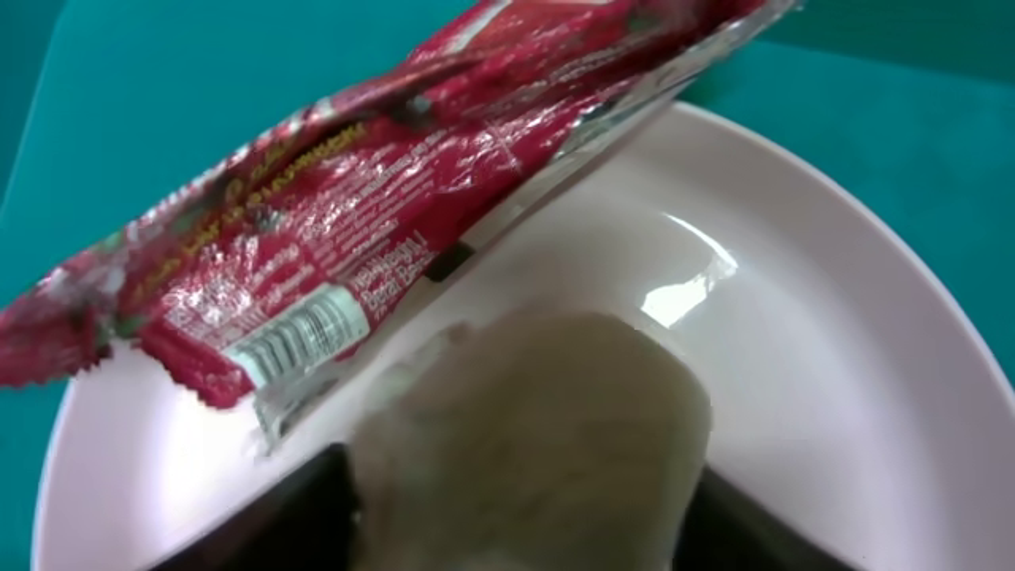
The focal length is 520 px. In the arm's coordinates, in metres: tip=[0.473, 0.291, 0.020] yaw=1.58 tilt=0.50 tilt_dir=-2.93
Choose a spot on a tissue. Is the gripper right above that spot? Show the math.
Tissue: pixel (540, 429)
Spot straight below the gripper: (501, 472)
Gap right in the image ≈ 0.007 m
Gap up in the image ≈ 0.008 m
Image right, in the arm's axes = (cos(yaw), sin(yaw)) = (cos(1.58), sin(1.58)) = (-0.009, 1.000)
Image up, in the arm's axes = (-sin(yaw), cos(yaw)) = (-1.000, -0.009)
Move = gap right * image right + gap up * image up = 0.007 * (-0.009, 1.000) + 0.008 * (-1.000, -0.009) = (-0.008, 0.007) m
Goal = tip + move = (0.473, 0.291) + (-0.008, 0.007) = (0.465, 0.298) m
Distance to move = sqrt((-0.008)^2 + 0.007^2) = 0.011 m
Lined up (within 0.02 m)? 0.011 < 0.02, so yes
